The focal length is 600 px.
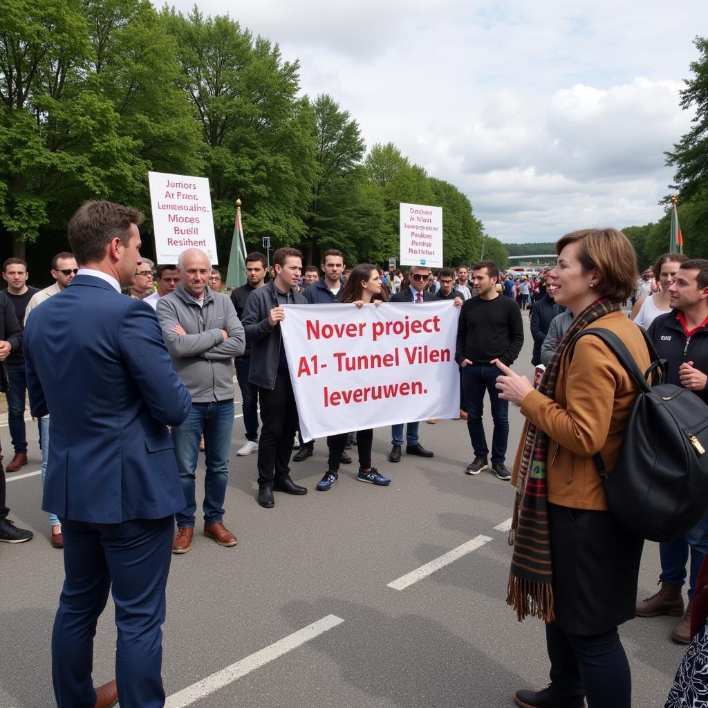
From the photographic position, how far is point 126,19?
1185 inches

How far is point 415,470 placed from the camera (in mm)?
6199

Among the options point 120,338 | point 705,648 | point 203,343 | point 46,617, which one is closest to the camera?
point 705,648

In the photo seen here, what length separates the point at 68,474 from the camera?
86.9 inches

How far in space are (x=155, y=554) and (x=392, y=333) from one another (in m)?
4.05

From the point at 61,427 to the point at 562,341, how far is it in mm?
1867

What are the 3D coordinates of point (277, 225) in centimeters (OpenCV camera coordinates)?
(-515, -864, 4066)

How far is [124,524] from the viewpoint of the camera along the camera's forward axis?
2.20 meters

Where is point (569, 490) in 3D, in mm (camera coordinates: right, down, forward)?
(756, 480, 2119)

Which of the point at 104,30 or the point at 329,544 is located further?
the point at 104,30

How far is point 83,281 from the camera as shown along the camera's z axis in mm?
2189

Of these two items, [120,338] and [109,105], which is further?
[109,105]

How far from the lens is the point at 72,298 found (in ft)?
7.04

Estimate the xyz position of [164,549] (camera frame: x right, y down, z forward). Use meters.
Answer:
(-0.74, 0.76, 2.36)

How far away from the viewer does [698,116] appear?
1608 inches

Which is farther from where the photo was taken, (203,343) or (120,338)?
(203,343)

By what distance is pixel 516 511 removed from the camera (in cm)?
256

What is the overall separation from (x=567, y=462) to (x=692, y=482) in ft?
1.29

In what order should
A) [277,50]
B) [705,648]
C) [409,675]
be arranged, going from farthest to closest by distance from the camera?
1. [277,50]
2. [409,675]
3. [705,648]

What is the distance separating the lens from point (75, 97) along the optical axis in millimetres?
27297

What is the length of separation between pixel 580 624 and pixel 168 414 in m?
1.65

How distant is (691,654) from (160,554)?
1.85 m

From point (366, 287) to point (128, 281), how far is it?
3567 mm
